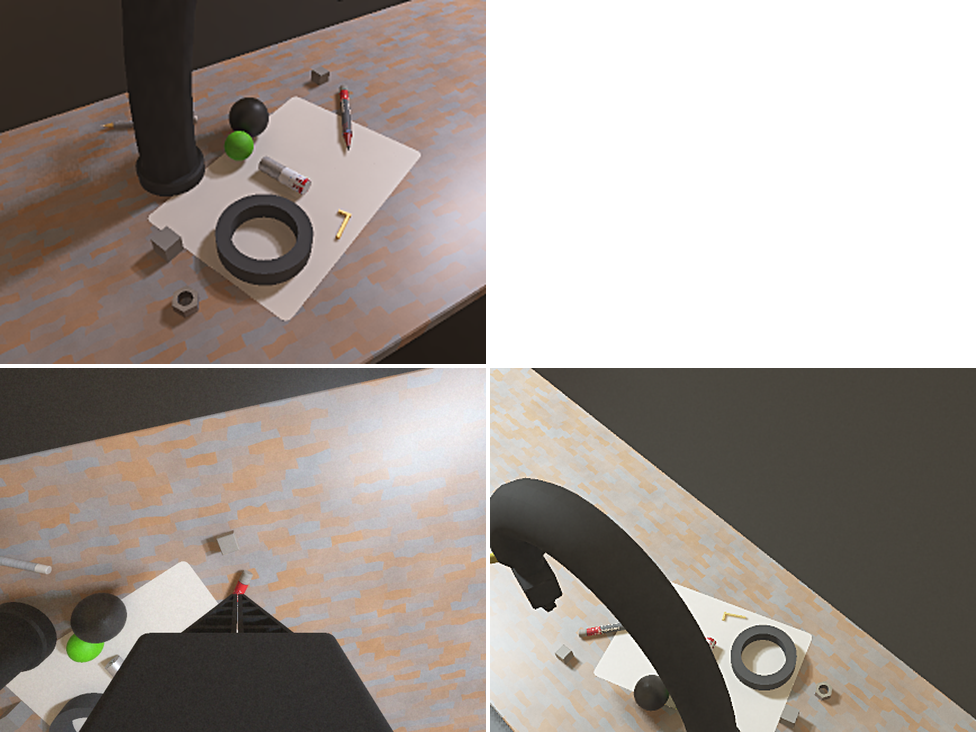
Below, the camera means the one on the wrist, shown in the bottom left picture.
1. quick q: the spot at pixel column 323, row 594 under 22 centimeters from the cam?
No
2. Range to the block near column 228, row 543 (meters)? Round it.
0.28 meters
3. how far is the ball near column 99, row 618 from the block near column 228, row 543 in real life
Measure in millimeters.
159 millimeters
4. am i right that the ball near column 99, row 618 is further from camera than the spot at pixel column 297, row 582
No
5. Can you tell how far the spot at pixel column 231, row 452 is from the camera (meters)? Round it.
0.27 meters
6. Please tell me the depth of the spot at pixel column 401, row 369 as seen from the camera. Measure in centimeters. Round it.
100 centimeters
